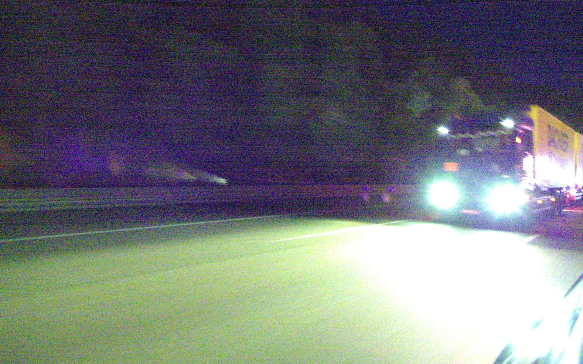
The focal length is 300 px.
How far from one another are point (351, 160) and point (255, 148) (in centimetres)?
1010

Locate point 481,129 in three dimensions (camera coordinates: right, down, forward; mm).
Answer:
(6426, -1580, 9974)

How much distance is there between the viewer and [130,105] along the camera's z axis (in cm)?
1555

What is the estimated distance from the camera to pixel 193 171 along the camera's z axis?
17.5 metres

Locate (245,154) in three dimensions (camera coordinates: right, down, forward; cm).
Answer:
(-278, -154, 1989)

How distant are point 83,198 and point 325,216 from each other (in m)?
9.05

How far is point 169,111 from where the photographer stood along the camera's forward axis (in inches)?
644

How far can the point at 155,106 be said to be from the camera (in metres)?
15.8

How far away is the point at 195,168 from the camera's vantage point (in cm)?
1769

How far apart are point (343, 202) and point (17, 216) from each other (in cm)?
1462

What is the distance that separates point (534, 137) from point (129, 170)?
53.9ft

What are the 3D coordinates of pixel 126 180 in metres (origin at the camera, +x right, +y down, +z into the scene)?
(-8.11, 0.10, 15.15)

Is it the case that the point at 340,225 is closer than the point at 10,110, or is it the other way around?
the point at 340,225

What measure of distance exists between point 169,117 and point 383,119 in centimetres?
2377

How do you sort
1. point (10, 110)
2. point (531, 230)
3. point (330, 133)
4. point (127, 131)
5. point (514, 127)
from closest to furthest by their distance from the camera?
point (531, 230), point (514, 127), point (10, 110), point (127, 131), point (330, 133)

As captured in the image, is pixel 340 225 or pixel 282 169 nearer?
pixel 340 225

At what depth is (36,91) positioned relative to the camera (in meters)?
12.5

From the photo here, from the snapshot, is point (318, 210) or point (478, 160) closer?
point (478, 160)

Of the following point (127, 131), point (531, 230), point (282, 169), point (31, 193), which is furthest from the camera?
point (282, 169)

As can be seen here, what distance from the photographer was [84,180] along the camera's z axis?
14201mm

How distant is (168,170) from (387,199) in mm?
14242

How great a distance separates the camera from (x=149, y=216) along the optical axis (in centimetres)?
1105

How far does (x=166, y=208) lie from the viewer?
13093 mm
